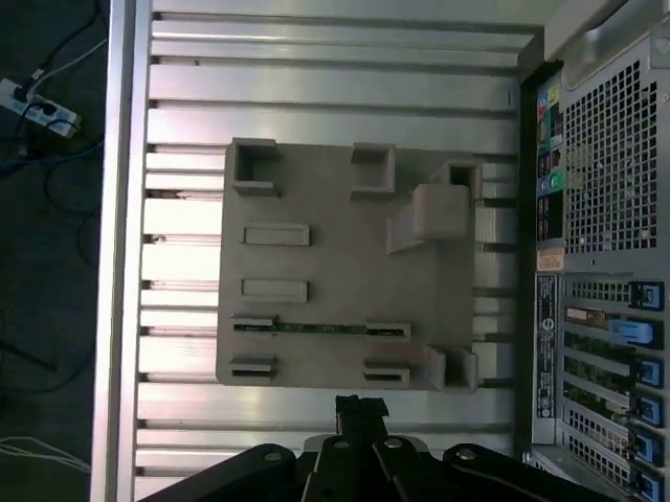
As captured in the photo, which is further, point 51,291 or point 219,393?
point 51,291

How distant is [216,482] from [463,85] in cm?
37.0

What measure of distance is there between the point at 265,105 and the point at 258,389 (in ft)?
0.812

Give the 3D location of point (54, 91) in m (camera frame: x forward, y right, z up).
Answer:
(1.172, -0.795, 0.474)

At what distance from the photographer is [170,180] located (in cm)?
35.9

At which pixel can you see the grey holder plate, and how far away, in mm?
(315, 263), 351 mm

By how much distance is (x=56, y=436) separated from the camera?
1.142 m

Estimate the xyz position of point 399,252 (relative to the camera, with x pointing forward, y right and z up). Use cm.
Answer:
(35.4, 5.6, 0.4)

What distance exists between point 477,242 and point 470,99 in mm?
127

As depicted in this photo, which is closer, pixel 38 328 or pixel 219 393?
pixel 219 393

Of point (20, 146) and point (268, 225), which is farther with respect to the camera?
point (20, 146)

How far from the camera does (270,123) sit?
0.362 m

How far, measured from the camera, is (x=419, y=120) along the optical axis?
365 millimetres

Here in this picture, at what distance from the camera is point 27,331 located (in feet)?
3.744

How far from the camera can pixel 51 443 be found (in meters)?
1.141

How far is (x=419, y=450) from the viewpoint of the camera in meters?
0.115

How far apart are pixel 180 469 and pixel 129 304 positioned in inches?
5.80

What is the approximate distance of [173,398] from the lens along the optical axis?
35.4 cm
